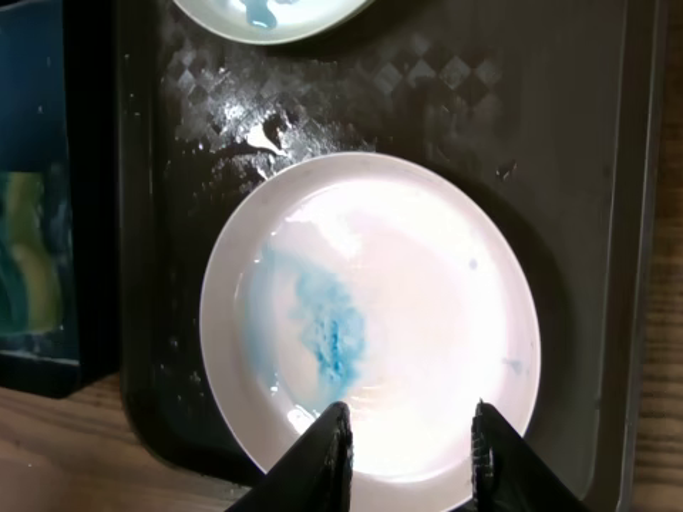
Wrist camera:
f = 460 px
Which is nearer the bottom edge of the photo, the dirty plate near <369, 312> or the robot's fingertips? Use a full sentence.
The robot's fingertips are nearer the bottom of the photo than the dirty plate near <369, 312>.
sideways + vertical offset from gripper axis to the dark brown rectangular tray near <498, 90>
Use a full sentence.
Move 40 millimetres right and 51 millimetres up to align with the dark brown rectangular tray.
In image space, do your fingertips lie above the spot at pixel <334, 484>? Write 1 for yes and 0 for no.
1.
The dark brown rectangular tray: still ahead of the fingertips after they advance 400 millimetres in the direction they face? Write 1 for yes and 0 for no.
0
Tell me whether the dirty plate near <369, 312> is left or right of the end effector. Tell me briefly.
Left, I think.
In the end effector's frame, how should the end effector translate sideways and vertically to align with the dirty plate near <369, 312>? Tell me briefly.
The gripper should go 23 millimetres left and 57 millimetres down.
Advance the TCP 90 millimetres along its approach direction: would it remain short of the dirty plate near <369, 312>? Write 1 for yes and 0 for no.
1
